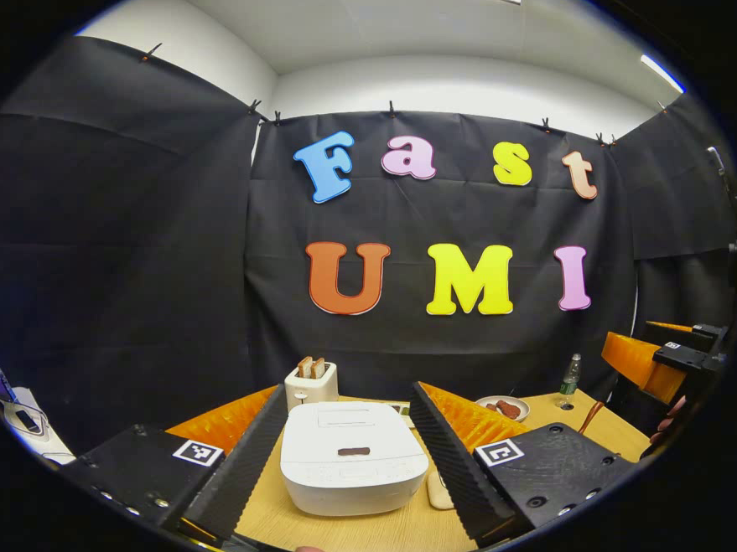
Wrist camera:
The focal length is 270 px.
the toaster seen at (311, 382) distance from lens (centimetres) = 62.0
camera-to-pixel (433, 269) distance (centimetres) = 93.2
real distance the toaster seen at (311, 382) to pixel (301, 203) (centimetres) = 73.8
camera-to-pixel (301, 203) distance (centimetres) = 98.3
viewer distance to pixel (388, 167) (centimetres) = 94.9
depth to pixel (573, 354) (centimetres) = 79.8
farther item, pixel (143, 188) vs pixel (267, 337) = pixel (267, 337)
